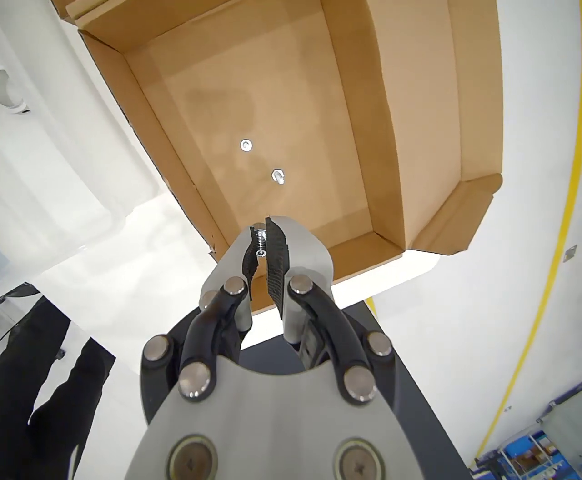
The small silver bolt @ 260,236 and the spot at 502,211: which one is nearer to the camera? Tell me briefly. Looks like the small silver bolt @ 260,236.
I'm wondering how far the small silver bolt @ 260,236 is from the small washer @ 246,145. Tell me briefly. About 16.7 cm apart.
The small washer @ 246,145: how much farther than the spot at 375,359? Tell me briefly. Around 18.7 cm, I think.
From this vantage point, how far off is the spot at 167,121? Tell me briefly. Roughly 23.1 cm.
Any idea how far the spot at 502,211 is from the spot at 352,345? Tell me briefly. About 171.3 cm, straight-line.
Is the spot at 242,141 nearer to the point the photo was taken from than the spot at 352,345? No
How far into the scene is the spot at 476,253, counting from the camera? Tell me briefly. Somewhere near 131.3 cm.
